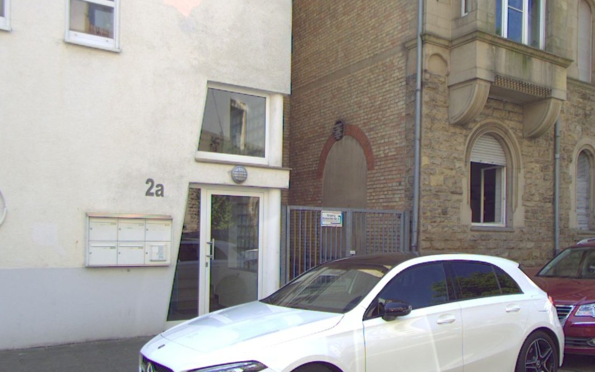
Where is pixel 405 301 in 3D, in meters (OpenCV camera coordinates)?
(1.05, 1.09, 5.05)

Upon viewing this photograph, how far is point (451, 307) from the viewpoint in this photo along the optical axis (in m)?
4.54

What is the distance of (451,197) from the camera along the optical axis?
11115 millimetres

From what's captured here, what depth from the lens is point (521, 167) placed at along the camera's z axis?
1236cm

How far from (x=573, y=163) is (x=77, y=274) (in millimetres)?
12340

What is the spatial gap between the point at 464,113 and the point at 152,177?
21.2 feet

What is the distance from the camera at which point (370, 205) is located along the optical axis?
1197cm

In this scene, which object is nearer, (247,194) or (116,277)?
(116,277)

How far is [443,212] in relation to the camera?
11.0 meters

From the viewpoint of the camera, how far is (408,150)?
431 inches

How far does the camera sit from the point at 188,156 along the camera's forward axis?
8.20 metres

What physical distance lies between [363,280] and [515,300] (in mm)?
1799

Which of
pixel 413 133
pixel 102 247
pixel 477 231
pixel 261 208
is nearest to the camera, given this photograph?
pixel 102 247

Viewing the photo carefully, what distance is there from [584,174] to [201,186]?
10762mm

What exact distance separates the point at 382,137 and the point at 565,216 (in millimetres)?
5439

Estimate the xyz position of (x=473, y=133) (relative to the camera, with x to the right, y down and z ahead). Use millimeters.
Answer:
(3901, -1110, 11625)

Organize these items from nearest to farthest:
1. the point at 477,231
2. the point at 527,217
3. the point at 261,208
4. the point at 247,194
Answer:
the point at 261,208 < the point at 247,194 < the point at 477,231 < the point at 527,217

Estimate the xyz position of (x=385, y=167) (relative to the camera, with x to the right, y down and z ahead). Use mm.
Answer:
(1929, -373, 11566)

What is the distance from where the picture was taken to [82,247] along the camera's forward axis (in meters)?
7.32

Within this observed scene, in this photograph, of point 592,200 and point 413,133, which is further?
point 592,200

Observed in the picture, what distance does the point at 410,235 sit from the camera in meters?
10.5

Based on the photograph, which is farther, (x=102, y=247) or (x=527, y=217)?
(x=527, y=217)

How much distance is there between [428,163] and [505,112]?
2713mm
